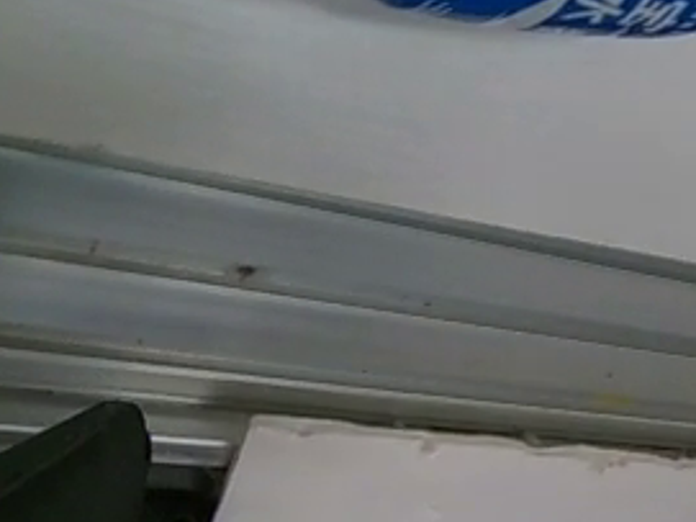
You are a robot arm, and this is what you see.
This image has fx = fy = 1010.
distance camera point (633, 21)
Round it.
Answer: 20 centimetres
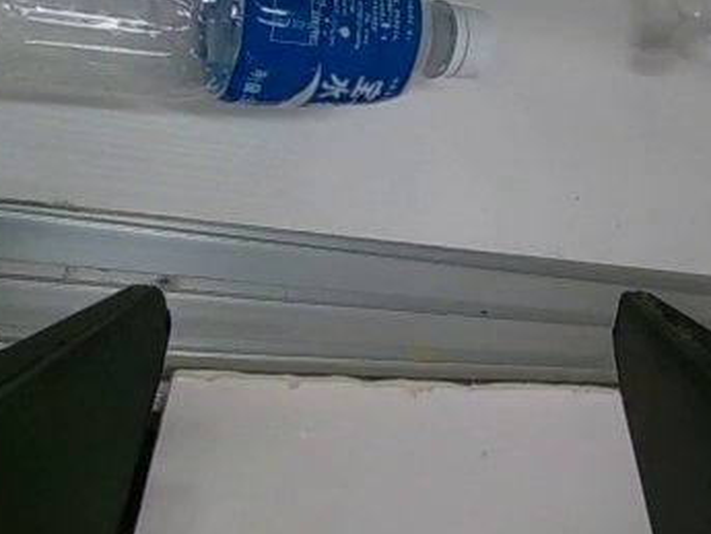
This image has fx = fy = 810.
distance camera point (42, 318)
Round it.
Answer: 35 centimetres
